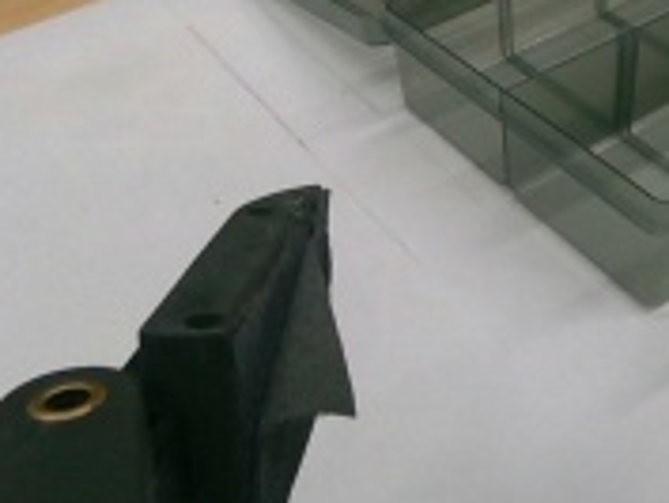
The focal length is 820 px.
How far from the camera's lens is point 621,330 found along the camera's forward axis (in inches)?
8.39

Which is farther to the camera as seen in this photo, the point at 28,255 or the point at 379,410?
the point at 28,255

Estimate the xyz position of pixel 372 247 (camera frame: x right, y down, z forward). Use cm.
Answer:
(1.2, -0.1, 25.1)

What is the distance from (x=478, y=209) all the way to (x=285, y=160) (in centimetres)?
7.1

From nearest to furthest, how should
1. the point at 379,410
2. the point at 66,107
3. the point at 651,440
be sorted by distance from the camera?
the point at 651,440 < the point at 379,410 < the point at 66,107

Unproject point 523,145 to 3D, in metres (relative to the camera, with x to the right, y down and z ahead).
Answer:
(0.055, -0.031, 0.232)

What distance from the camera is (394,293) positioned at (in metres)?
0.24

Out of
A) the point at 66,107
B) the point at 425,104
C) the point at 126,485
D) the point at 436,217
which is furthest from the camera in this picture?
the point at 66,107

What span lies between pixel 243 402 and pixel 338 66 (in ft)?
0.86

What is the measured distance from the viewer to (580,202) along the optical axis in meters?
0.22

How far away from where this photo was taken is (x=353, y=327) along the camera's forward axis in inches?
9.07

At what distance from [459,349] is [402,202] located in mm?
61

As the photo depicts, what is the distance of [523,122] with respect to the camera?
221 millimetres

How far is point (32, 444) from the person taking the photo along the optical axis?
68 millimetres

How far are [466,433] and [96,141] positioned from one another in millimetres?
181

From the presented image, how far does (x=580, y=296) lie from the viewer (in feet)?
0.73

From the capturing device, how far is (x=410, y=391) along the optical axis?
0.21 meters

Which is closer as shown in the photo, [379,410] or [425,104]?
[379,410]

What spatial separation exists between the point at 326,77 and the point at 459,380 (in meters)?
0.15

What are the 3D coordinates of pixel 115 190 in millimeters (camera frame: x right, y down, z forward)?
(-72, -21, 289)

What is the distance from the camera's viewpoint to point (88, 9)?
383mm

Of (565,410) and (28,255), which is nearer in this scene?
(565,410)

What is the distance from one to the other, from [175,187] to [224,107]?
44 millimetres
